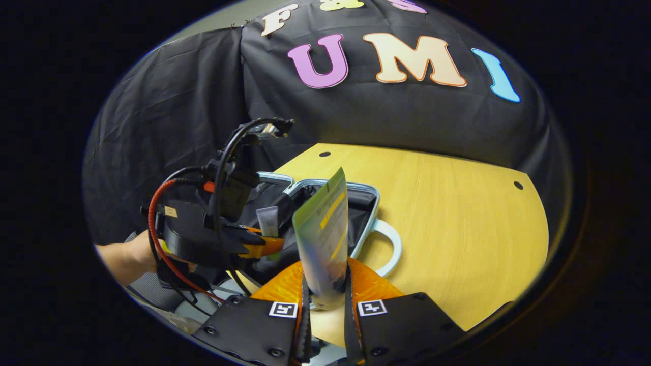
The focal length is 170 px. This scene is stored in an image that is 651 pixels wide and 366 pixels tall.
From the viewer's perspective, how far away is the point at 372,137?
0.687 m

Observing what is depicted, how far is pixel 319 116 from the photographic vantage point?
725 millimetres

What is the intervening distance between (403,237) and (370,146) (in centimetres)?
54.6

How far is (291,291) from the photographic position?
0.085 m

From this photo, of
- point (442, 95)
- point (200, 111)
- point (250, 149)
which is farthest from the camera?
point (250, 149)

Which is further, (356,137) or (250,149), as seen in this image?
(250,149)

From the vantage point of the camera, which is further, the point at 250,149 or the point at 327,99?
the point at 250,149

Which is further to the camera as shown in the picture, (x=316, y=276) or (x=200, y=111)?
(x=200, y=111)

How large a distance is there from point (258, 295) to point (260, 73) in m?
1.046

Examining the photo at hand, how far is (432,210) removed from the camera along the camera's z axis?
0.355 metres

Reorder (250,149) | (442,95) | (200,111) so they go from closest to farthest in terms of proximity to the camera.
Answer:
(442,95) < (200,111) < (250,149)

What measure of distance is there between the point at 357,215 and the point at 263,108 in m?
0.857

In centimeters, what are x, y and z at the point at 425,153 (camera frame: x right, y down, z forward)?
(44.3, -17.2, 60.7)

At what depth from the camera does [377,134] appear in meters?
0.665

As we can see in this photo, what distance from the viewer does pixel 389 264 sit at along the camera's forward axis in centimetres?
23.4

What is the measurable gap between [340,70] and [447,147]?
1.905ft

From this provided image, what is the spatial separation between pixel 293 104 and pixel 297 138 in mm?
224

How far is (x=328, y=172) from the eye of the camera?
61.4 cm

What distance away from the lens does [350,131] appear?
0.717m

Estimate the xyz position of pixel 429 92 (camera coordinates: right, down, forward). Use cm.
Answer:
(39.4, -40.8, 41.8)

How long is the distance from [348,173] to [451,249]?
1.448ft

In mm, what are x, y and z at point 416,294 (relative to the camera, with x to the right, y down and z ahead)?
(53, 71, 64)

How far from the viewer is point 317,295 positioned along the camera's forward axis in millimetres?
91
